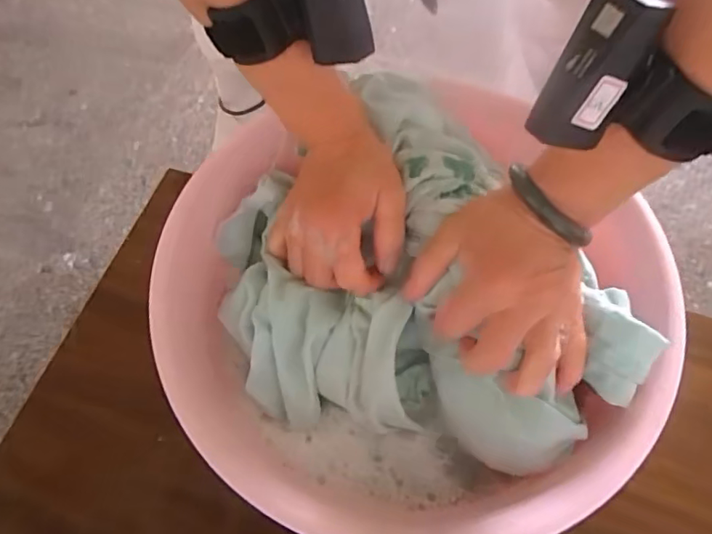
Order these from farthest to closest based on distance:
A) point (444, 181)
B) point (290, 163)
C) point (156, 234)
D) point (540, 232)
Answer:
point (156, 234) > point (290, 163) > point (444, 181) > point (540, 232)

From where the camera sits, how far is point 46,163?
37.26 inches

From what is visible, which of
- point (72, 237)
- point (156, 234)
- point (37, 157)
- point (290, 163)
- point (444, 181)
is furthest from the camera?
point (37, 157)

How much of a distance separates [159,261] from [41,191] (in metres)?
0.685

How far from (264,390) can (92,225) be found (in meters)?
0.649

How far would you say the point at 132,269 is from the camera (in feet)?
1.654

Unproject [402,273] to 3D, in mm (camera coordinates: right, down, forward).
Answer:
(33, 5, 386)

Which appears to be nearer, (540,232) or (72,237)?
(540,232)

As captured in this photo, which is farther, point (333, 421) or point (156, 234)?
point (156, 234)

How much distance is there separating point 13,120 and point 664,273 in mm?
1118

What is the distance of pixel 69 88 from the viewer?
1036 millimetres

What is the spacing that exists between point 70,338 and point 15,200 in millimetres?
581

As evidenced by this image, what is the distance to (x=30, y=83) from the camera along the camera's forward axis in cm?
106.8

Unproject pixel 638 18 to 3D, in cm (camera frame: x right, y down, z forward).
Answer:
(11.6, -10.2, 22.2)

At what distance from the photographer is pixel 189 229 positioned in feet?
1.290

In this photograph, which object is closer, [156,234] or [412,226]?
[412,226]

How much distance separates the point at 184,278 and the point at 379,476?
196 mm

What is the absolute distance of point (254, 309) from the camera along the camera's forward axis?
0.373 metres

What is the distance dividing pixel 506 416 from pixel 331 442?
0.122 meters

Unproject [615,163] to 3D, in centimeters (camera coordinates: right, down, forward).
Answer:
(14.0, -5.6, 29.1)

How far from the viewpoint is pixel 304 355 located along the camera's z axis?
365 mm

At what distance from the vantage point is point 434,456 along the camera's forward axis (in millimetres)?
375

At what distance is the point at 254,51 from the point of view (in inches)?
12.34
